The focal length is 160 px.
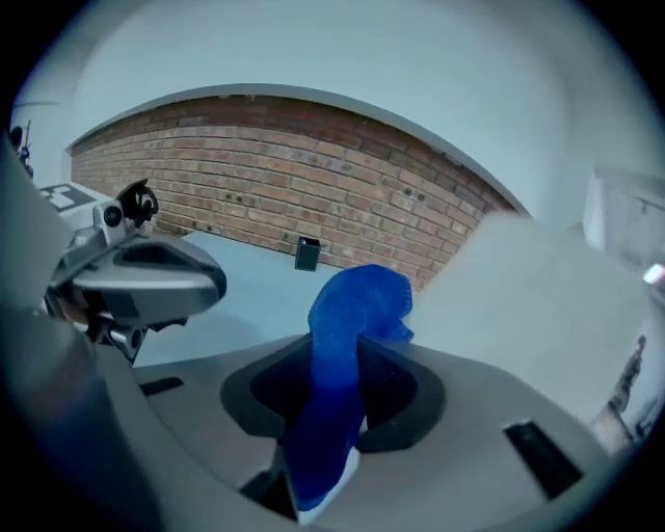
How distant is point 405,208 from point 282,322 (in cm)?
68.0

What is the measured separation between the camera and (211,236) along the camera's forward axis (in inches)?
27.31

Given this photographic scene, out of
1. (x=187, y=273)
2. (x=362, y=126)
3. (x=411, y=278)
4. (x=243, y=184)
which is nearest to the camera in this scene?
(x=187, y=273)

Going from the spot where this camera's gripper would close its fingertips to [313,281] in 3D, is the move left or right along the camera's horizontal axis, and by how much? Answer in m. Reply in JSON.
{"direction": "left", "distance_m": 0.077}

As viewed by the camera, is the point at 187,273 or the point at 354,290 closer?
the point at 187,273

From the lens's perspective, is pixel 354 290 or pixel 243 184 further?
pixel 243 184

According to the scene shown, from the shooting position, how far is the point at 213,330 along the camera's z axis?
0.314 m

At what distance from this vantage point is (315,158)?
584 millimetres

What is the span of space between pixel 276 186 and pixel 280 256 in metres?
0.319

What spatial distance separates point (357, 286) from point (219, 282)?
9.5 cm

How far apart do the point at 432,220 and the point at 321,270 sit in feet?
1.949

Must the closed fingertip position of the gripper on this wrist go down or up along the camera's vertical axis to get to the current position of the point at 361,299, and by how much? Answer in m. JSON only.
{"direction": "up", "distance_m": 0.025}

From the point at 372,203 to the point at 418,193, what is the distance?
222mm

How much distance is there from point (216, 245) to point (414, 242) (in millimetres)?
959

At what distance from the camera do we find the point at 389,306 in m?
0.118

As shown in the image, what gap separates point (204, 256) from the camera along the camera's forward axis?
9.2 cm

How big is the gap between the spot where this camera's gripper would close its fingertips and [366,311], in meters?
0.035

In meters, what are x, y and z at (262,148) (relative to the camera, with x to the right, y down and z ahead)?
(-0.310, -0.490, 0.558)

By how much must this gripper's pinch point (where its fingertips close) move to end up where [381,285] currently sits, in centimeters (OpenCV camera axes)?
(4.5, -3.4, 1.6)

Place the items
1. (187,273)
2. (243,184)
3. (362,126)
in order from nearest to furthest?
(187,273) < (362,126) < (243,184)

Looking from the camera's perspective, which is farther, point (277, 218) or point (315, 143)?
point (277, 218)

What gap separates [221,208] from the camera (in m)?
0.659

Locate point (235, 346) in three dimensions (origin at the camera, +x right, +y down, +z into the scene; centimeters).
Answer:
(-22.9, 19.8, 30.3)

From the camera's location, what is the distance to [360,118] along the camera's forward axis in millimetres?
512

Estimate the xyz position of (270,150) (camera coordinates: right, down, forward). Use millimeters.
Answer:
(-272, -477, 564)

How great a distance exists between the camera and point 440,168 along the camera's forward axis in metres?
0.583

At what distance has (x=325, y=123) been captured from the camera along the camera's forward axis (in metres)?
0.522
